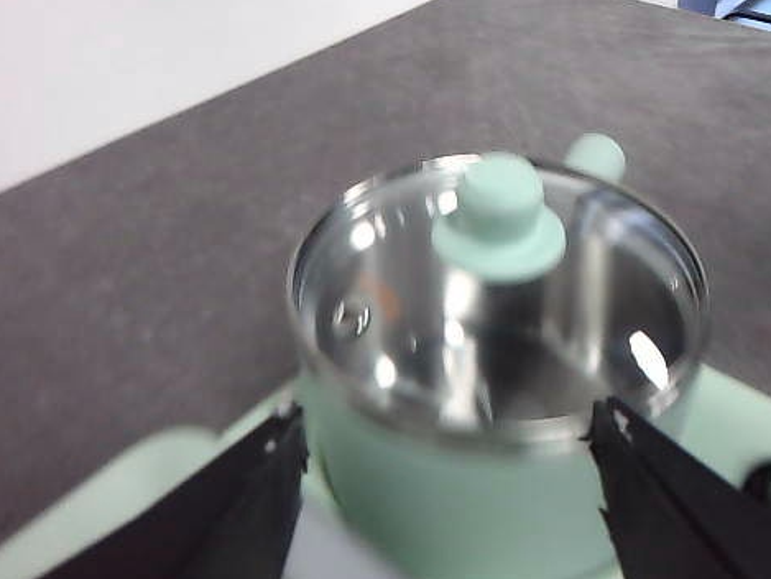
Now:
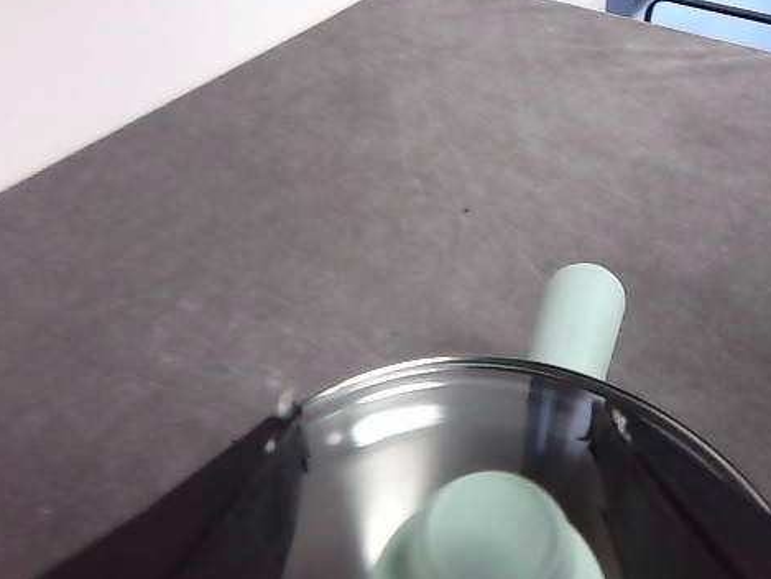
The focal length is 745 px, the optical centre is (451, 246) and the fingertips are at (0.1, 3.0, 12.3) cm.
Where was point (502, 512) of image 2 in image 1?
[508, 175]
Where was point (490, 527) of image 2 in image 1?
[500, 179]
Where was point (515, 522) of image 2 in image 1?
[514, 179]
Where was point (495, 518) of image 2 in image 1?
[503, 175]
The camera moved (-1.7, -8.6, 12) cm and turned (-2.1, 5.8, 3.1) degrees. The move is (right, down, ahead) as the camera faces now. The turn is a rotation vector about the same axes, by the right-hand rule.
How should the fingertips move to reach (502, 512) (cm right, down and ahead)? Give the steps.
Match in image 1: (508, 175)
Lens distortion: small
With the camera's turn undone = (508, 175) rotated by (2.1, -5.8, -3.1) degrees = (428, 147)
Disparity in y = 147 - 512 = -365 px
Pixels from centre = 147 - 246 = -99 px
Depth = (focal length * move down - pixels from centre * move ahead) / disparity = (745 * (-8.6) - (-99) * 12) / (-365) = (-6407 - (-1188)) / (-365) = -5219 / (-365) = 14.3 cm
Right of the camera = (x - centre x) * depth / focal length = (502 - 451) * 14.3 / 745 = 1.0 cm
Down from the camera = (y - centre y) * depth / focal length = (512 - 246) * 14.3 / 745 = 5.1 cm
Offset = (right, down, depth) - fingertips = (1.0, 5.1, 14.3) - (0.1, 3.0, 12.3) = (0.9, 2.1, 2.0) cm
Between the fingers? no
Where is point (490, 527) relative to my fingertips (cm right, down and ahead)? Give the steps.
Match in image 1: (500, 179)
Lens distortion: small
With the camera's turn undone = (500, 179) rotated by (2.1, -5.8, -3.1) degrees = (420, 151)
Disparity in y = 151 - 527 = -376 px
Pixels from centre = 151 - 246 = -95 px
Depth = (focal length * move down - pixels from centre * move ahead) / disparity = (745 * (-8.6) - (-95) * 12) / (-376) = (-6407 - (-1140)) / (-376) = -5267 / (-376) = 14.0 cm
Right of the camera = (x - centre x) * depth / focal length = (490 - 451) * 14.0 / 745 = 0.7 cm
Down from the camera = (y - centre y) * depth / focal length = (527 - 246) * 14.0 / 745 = 5.3 cm
Offset = (right, down, depth) - fingertips = (0.7, 5.3, 14.0) - (0.1, 3.0, 12.3) = (0.6, 2.3, 1.7) cm
Between the fingers? no
